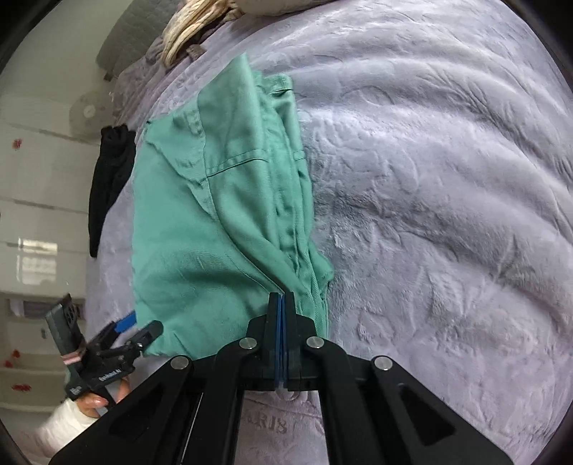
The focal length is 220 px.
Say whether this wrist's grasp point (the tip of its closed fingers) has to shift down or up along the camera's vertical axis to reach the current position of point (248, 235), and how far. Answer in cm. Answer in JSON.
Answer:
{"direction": "up", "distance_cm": 4.0}

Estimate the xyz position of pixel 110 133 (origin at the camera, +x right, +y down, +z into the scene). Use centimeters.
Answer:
(-50.5, -31.8, 44.4)

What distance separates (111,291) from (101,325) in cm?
24.2

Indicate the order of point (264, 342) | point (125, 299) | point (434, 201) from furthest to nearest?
point (125, 299), point (434, 201), point (264, 342)

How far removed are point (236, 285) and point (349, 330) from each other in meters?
0.084

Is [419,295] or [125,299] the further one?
[125,299]

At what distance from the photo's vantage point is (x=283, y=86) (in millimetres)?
176

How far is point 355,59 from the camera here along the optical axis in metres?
0.144

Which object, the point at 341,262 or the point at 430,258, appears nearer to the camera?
the point at 430,258

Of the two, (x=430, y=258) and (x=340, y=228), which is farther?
(x=340, y=228)

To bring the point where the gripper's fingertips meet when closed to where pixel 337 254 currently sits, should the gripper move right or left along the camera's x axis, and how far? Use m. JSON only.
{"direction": "right", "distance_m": 0.035}

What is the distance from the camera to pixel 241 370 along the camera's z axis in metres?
0.066

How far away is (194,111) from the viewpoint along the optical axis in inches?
8.22

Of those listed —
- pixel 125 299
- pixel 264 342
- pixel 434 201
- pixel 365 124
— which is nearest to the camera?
pixel 264 342

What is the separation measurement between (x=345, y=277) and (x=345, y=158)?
8.1 centimetres

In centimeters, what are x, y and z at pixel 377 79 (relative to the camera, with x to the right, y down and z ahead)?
(7.8, -13.3, 13.1)

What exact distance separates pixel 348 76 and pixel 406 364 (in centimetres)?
22.6

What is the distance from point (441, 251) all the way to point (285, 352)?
100 millimetres

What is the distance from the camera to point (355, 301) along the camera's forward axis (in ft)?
0.417

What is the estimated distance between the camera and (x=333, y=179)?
14.6 cm

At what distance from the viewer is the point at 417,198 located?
112 mm

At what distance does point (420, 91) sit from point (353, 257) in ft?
0.449

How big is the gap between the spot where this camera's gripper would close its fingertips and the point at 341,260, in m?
0.045

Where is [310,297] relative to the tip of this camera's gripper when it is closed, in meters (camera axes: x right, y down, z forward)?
(0.017, -0.001, 0.006)

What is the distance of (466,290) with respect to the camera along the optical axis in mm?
89

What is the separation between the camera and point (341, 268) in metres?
0.136

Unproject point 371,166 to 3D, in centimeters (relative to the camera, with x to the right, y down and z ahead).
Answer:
(5.8, -4.8, 12.9)
